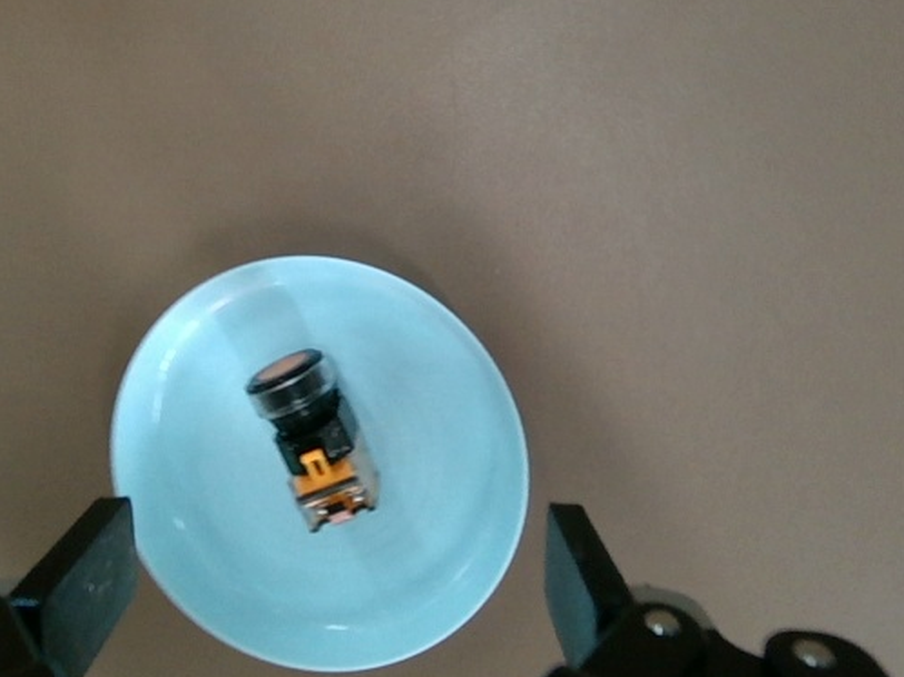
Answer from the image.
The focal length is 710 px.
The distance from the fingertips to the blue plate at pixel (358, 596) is 17.5 centimetres.
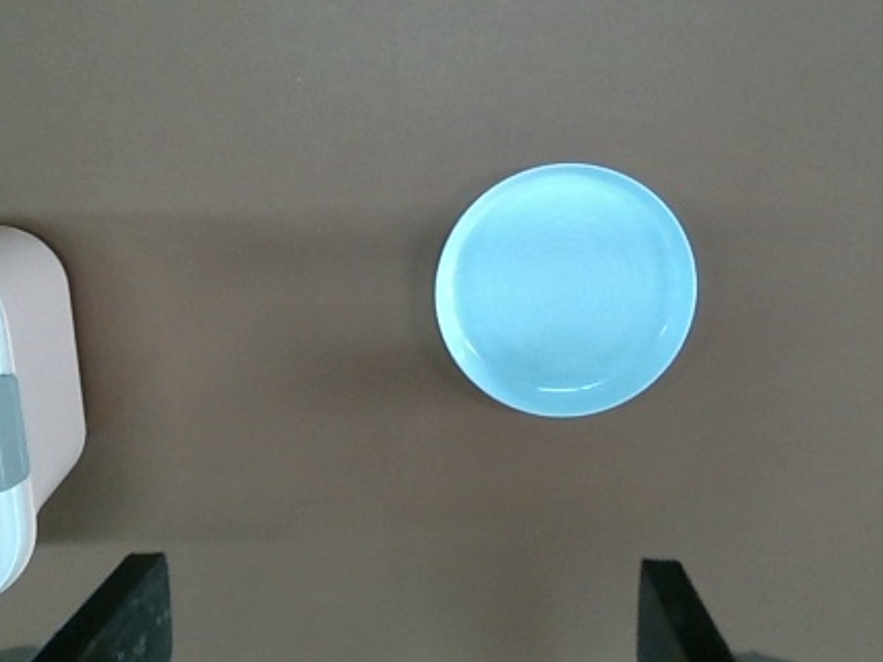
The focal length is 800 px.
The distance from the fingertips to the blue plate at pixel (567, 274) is 42.6 centimetres.
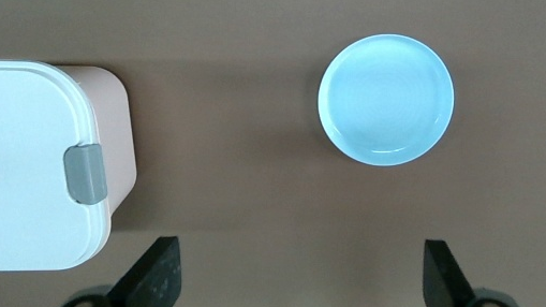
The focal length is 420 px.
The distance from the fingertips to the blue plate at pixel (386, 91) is 42.5 centimetres.
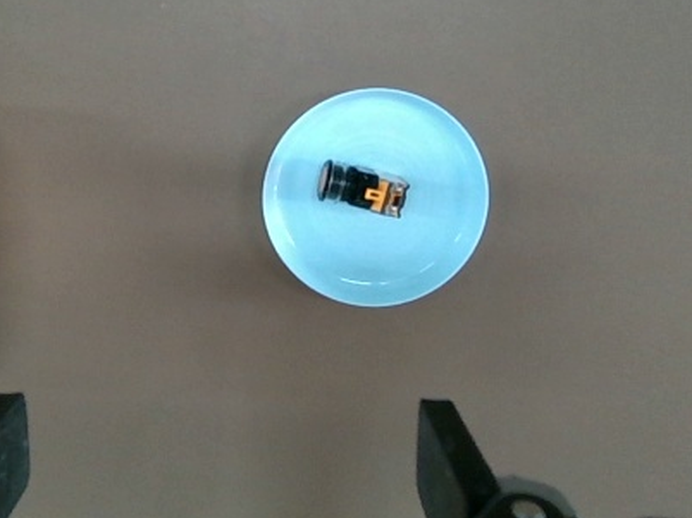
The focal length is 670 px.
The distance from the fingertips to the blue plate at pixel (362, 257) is 41.2 centimetres.
